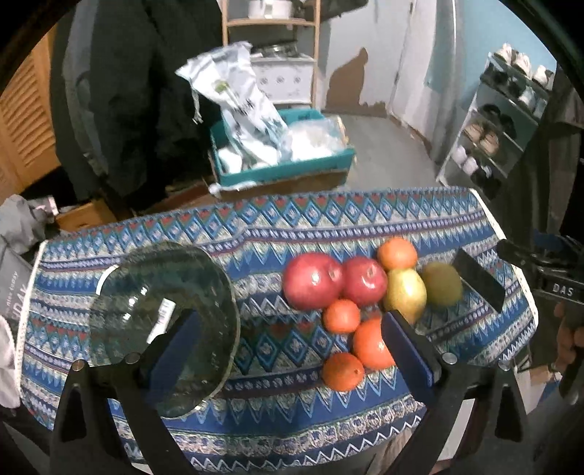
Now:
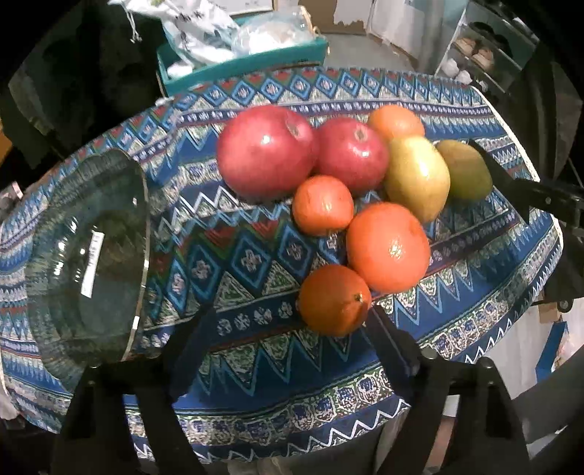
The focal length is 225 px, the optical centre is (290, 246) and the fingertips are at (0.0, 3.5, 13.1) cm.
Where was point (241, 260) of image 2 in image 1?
[290, 345]
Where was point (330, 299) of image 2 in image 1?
[340, 372]
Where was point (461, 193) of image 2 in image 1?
[437, 303]
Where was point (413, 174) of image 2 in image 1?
[401, 298]
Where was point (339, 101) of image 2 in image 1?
[360, 227]
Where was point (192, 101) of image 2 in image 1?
[254, 215]
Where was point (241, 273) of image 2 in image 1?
[289, 353]
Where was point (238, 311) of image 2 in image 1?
[287, 374]
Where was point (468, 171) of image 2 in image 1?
[443, 288]
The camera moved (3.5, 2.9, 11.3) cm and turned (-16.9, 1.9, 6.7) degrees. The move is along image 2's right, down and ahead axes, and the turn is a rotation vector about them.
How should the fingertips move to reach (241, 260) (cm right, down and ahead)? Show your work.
Same point in image 1: (290, 345)
Lens distortion: small
With the camera's turn undone = (290, 345) rotated by (16.9, -1.9, -6.7) degrees = (290, 273)
Shift in x = 290 - 241 = 49 px
Pixels from centre = 290 - 290 = 0 px
Depth = (focal length · move right - pixels from centre · move ahead) / shift = (225 · 3.5 - 0 · 11.3) / 49 = (787.5 - 0) / 49 = 787.5 / 49 = 16.1 cm
Right of the camera = (x - centre x) · depth / focal length = (241 - 290) · 16.1 / 225 = -3.5 cm
Down from the camera = (y - centre y) · depth / focal length = (260 - 246) · 16.1 / 225 = 1.0 cm
Offset = (right, down, depth) - fingertips = (-3.5, 1.0, 16.1) - (0.0, 3.5, 13.1) = (-3.5, -2.5, 3.0) cm
Would the fingertips close on that exact spot? no
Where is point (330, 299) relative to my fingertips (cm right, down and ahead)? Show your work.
Same point in image 1: (340, 372)
Lens distortion: too large to triangulate
Depth ≈ 12.3 cm
Right of the camera ≈ 2.3 cm
Down from the camera ≈ 3.0 cm
Offset = (right, down, depth) - fingertips = (2.3, 3.0, 12.3) - (0.0, 3.5, 13.1) = (2.3, -0.5, -0.8) cm
Would the fingertips close on that exact spot? maybe
